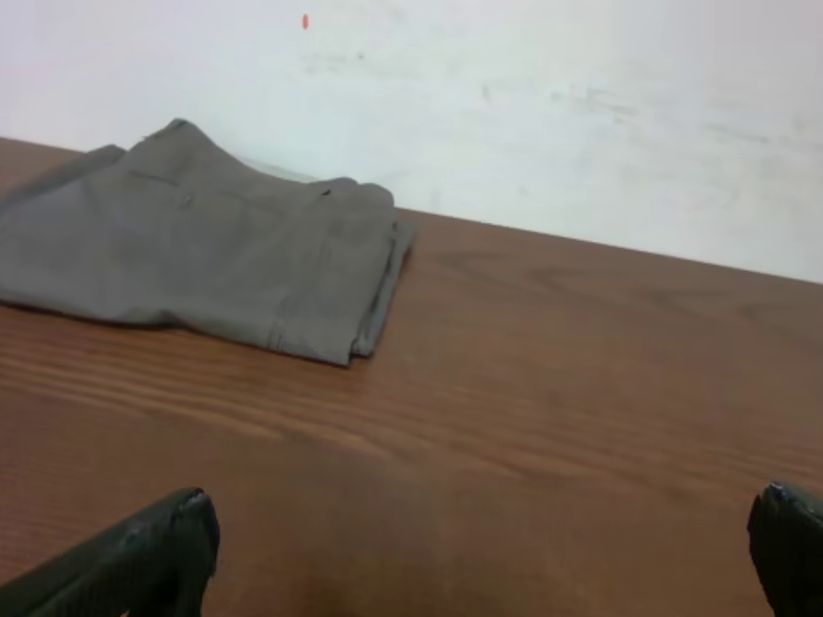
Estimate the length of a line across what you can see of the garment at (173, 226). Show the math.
True size ≈ 31.2 cm
Endpoints: (1, 195), (399, 267)
Size in the image = sqrt((399 - 1)^2 + (267 - 195)^2) = 404 px
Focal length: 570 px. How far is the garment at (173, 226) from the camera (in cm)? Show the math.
Depth = focal length * true size / size in the image = 570 * 31.2 / 404 = 44.0 cm
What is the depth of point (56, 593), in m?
0.06
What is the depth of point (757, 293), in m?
0.58
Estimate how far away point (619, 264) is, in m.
0.58
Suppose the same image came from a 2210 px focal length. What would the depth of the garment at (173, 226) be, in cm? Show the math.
Depth = focal length * true size / size in the image = 2210 * 31.2 / 404 = 170.7 cm
